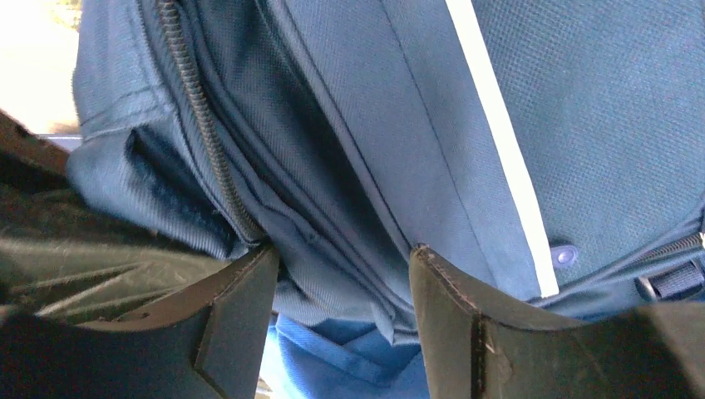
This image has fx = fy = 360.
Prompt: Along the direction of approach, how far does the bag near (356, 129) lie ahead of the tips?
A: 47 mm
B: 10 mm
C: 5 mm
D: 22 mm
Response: D

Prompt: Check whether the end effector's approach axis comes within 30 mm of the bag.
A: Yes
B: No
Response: B

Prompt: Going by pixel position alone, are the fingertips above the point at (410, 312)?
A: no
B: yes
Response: B

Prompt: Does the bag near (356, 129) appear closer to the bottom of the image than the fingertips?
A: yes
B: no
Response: B

